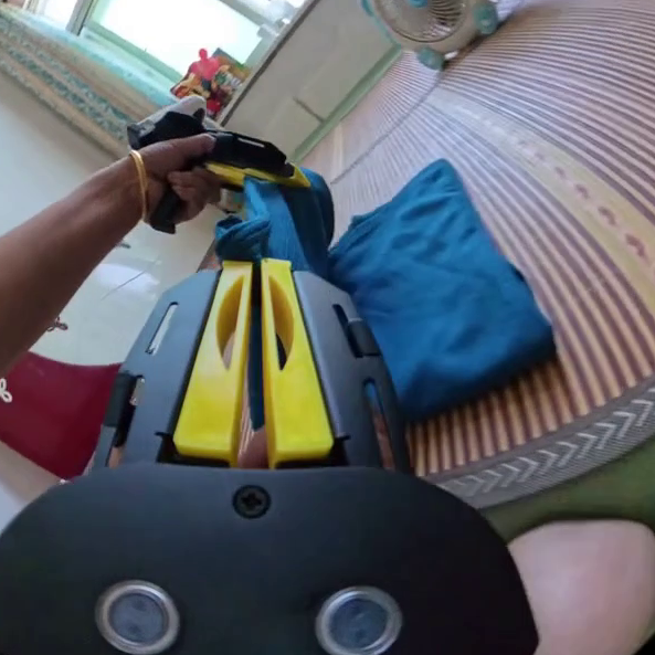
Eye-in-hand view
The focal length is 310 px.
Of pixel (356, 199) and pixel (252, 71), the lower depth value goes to pixel (356, 199).
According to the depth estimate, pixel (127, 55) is five feet from the camera.
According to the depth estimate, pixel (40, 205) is five feet from the camera.
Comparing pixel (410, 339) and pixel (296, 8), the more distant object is pixel (296, 8).
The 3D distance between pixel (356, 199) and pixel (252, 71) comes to six feet.
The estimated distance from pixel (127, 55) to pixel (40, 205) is five feet.
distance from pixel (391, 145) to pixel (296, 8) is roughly six feet
